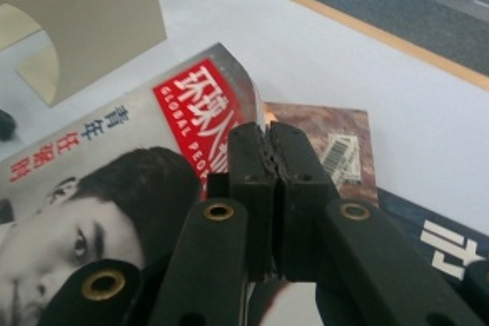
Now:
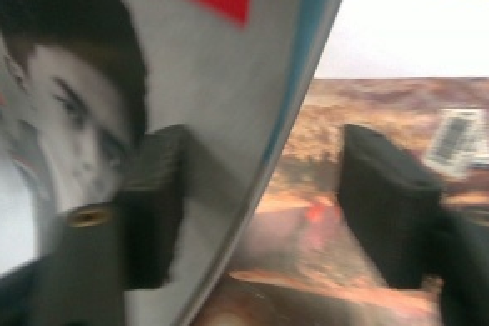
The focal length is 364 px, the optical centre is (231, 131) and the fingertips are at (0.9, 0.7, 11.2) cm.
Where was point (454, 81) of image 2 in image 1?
[339, 111]
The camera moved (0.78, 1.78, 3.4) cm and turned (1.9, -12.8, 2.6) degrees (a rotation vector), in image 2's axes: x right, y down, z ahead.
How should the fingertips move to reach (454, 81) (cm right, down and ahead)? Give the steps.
In image 1: (339, 111)
Lens distortion: small
Corrected for the turn = (339, 111) rotated by (-1.9, 12.8, -2.6) degrees = (434, 114)
Parallax in y = 114 - 81 = 33 px
Pixels from centre = 114 - 131 = -17 px
Depth = (focal length · move down - pixels from centre · move ahead) / parallax = (364 · 1.78 - (-17) · 3.4) / 33 = (647.92 - (-57.8)) / 33 = 705.72 / 33 = 21.4 cm
Right of the camera ≈ 13.3 cm
Down from the camera ≈ -3.0 cm
From the fingertips = (right, down, depth) - fingertips = (13.3, -3.0, 21.4) - (0.9, 0.7, 11.2) = (12.4, -3.7, 10.2) cm
If I closed now, would that point be between the fingertips? no
